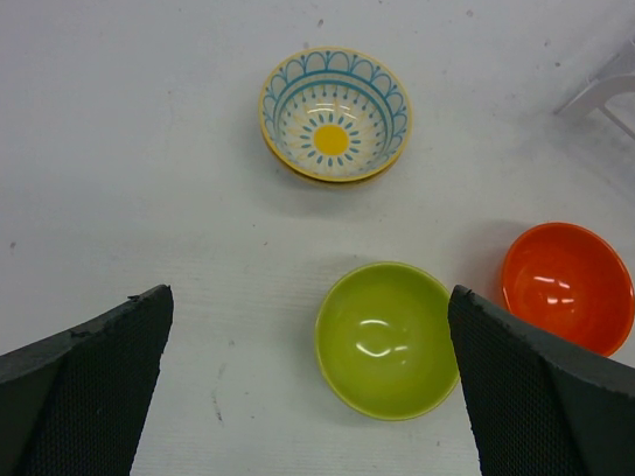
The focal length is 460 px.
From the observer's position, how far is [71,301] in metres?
0.360

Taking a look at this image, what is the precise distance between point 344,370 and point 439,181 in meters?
0.196

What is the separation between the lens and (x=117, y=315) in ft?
0.382

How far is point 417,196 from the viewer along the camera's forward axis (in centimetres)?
41.6

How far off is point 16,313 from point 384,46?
15.98 inches

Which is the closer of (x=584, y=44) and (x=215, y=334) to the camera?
(x=215, y=334)

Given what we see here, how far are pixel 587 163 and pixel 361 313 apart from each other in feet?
0.937

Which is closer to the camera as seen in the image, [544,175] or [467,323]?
[467,323]

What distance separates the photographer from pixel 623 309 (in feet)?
1.149

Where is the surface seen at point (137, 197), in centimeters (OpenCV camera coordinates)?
(-15.2, -3.4, 38.8)

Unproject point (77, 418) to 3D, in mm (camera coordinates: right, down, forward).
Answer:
(-50, 38, 95)

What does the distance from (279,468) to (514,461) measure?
285 millimetres

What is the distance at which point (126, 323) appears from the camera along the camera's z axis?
0.387 ft

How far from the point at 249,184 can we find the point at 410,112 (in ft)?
0.491

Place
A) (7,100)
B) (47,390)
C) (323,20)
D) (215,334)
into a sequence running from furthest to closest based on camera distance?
1. (323,20)
2. (7,100)
3. (215,334)
4. (47,390)

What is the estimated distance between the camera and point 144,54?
0.428 metres

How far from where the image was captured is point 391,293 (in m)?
0.357

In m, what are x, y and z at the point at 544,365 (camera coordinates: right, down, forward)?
(0.043, 0.024, 0.083)

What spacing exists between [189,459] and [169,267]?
147 millimetres

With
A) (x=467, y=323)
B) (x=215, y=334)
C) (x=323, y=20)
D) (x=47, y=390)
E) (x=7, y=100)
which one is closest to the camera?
(x=47, y=390)

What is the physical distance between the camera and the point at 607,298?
1.192 feet

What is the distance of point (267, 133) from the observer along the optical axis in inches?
13.66

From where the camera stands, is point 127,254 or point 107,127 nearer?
point 127,254
